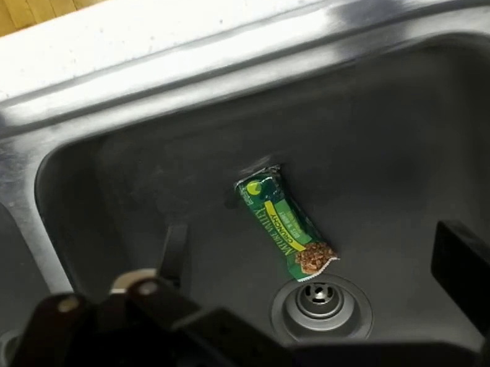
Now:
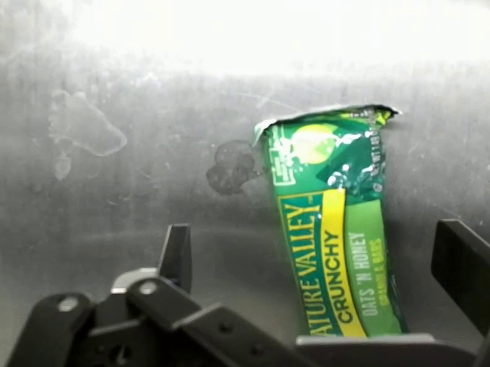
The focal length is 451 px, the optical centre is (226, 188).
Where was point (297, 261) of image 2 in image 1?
[265, 227]
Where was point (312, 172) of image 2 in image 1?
[257, 197]
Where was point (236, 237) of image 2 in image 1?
[243, 223]
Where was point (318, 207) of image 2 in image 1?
[264, 208]
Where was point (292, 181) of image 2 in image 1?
[252, 202]
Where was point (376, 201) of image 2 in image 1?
[283, 199]
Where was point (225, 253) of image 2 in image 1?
[242, 230]
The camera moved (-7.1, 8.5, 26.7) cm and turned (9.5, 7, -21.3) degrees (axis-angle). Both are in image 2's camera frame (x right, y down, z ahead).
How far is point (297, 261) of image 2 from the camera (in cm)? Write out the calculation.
Match in image 1: (265, 227)
Lens distortion: small
Without the rotation = (265, 227) rotated by (-9.5, -7, 21.3) degrees = (180, 304)
Parallax in x = 180 − 297 = -117 px
Pixels from centre = 180 − 226 = -46 px
Depth = (focal length × move right − pixels from centre × move ahead) ÷ parallax = (451 × (-7.1) − (-46) × 26.7) ÷ (-117) = (-3202.1 − (-1228.2)) ÷ (-117) = -1973.9 ÷ (-117) = 16.9 cm
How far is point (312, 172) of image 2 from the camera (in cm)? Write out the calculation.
Match in image 1: (257, 197)
Lens distortion: small
Without the rotation = (257, 197) rotated by (-9.5, -7, 21.3) degrees = (184, 272)
Parallax in x = 184 − 312 = -128 px
Pixels from centre = 184 − 226 = -42 px
Depth = (focal length × move right − pixels from centre × move ahead) ÷ parallax = (451 × (-7.1) − (-42) × 26.7) ÷ (-128) = (-3202.1 − (-1121.4)) ÷ (-128) = -2080.7 ÷ (-128) = 16.3 cm
